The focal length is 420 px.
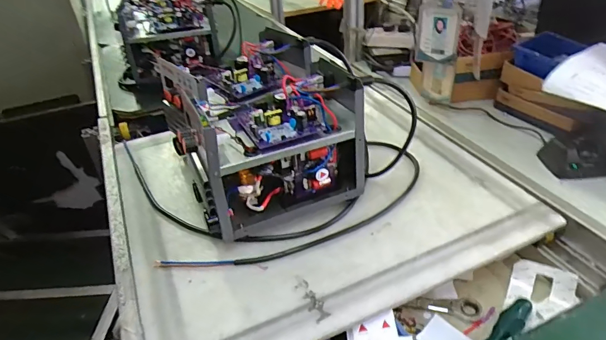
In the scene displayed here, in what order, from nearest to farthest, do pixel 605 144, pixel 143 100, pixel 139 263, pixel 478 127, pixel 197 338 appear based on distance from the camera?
1. pixel 197 338
2. pixel 139 263
3. pixel 605 144
4. pixel 478 127
5. pixel 143 100

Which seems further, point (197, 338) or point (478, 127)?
point (478, 127)

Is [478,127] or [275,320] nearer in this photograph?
[275,320]

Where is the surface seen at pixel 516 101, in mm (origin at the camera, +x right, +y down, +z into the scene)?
(429, -137, 839)

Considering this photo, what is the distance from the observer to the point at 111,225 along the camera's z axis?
0.659 m

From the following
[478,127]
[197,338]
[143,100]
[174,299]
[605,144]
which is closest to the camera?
[197,338]

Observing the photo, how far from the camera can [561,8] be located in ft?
2.703

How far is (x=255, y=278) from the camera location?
1.839 ft

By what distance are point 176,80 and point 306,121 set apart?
249 millimetres

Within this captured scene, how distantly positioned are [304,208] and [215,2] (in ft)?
2.236

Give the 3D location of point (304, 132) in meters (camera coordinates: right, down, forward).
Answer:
(0.003, -0.053, 0.585)

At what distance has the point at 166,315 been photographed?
1.727ft

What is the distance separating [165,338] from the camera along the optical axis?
19.70 inches

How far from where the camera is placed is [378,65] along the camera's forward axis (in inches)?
41.54

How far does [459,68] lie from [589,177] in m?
0.324

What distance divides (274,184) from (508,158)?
424 millimetres

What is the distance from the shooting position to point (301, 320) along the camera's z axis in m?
0.511

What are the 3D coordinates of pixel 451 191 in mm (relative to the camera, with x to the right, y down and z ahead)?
(242, 35, 682)

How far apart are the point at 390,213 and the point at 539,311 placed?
0.792 ft

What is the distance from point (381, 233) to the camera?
2.012ft

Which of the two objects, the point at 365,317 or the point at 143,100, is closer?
the point at 365,317

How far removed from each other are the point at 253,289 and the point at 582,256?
468mm

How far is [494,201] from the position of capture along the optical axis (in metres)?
0.654
